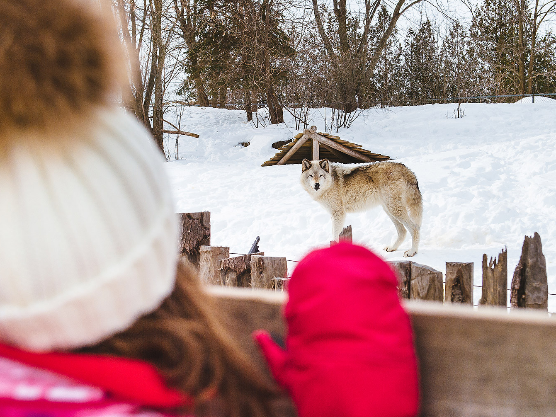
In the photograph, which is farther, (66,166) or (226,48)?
(226,48)

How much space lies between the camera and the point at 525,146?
11.0m

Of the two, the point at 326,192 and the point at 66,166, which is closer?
the point at 66,166

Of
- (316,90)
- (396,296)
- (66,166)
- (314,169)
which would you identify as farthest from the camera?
(316,90)

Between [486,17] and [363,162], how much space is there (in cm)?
1880

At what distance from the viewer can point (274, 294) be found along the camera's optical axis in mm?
1129

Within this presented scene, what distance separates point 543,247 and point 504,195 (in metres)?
1.91

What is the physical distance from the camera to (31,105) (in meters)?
0.63

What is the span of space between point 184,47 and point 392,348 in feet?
54.7

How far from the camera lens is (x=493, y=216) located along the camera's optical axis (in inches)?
290

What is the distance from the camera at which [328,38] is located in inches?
795

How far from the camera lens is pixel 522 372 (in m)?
0.92

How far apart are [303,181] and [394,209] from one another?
1570 millimetres

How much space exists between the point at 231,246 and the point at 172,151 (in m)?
9.82

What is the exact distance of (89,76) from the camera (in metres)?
0.70

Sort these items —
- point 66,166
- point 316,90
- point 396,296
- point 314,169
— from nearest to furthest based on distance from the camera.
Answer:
point 66,166
point 396,296
point 314,169
point 316,90

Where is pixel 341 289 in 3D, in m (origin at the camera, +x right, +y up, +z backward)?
(0.12, -0.15, -0.90)

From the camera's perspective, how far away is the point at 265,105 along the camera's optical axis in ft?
62.9

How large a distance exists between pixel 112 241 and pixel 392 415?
0.58 m

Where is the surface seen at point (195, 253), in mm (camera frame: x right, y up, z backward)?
(-699, -374, -3929)

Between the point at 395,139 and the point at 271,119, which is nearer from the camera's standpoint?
the point at 395,139

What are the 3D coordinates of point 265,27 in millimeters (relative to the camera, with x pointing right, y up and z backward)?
(-468, 6414, -16716)

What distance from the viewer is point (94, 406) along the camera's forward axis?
26.8 inches
